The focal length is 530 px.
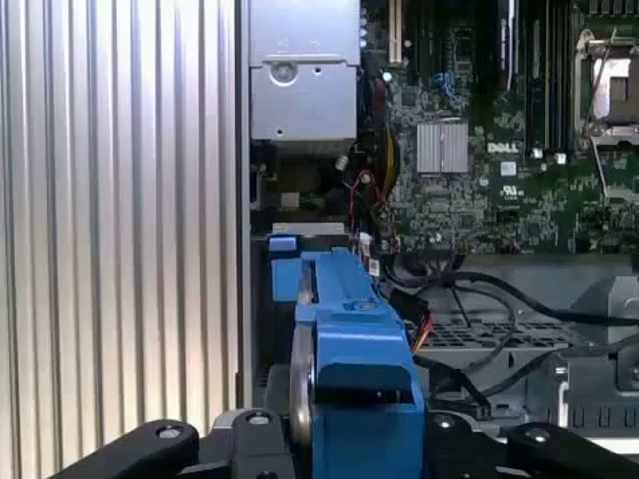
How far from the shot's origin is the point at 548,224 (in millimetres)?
468

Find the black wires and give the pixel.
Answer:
[514, 298]

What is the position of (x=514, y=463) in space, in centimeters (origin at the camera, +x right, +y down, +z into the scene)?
(4.1, 4.7, 11.3)

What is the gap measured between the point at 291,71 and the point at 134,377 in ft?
1.098

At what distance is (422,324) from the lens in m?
0.314

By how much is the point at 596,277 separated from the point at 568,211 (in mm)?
68

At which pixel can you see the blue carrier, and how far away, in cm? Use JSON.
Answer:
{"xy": [360, 370], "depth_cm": 11.3}

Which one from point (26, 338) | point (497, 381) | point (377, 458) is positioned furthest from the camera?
point (26, 338)

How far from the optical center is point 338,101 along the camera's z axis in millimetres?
313

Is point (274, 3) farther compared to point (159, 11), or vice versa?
point (159, 11)

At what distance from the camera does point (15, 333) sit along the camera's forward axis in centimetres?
49.3

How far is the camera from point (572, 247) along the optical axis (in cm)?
47.0

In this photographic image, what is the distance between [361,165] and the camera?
0.454m

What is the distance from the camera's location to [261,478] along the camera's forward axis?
96mm

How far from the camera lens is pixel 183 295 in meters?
0.493

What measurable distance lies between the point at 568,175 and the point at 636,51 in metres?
0.120

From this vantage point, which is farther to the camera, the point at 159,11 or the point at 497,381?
the point at 159,11

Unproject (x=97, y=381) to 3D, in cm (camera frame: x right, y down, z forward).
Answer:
(-21.1, 13.5, 49.7)
